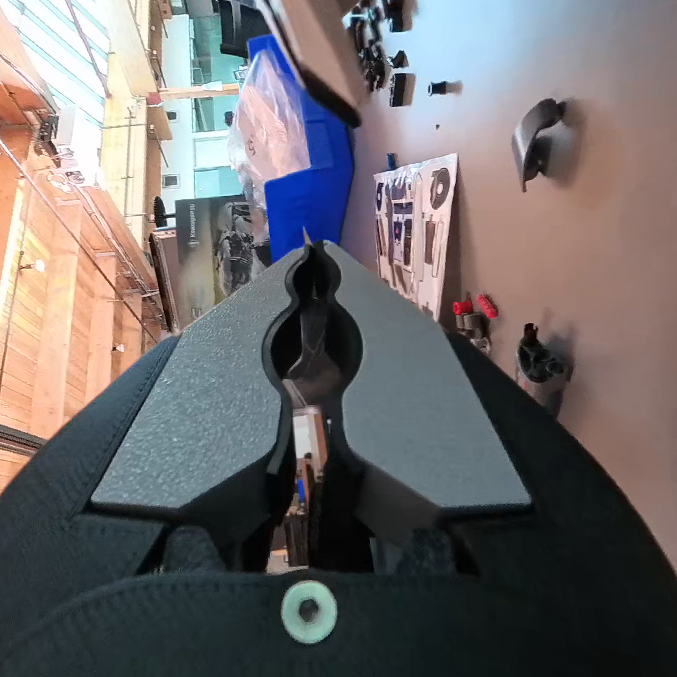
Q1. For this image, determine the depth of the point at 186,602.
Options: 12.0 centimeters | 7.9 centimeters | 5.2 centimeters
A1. 5.2 centimeters

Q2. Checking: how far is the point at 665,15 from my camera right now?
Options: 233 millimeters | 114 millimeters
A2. 114 millimeters

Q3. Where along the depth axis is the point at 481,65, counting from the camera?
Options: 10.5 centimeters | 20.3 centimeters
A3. 20.3 centimeters

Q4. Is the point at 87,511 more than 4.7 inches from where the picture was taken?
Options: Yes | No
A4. No

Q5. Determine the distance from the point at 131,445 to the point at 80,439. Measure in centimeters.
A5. 0.9 centimeters

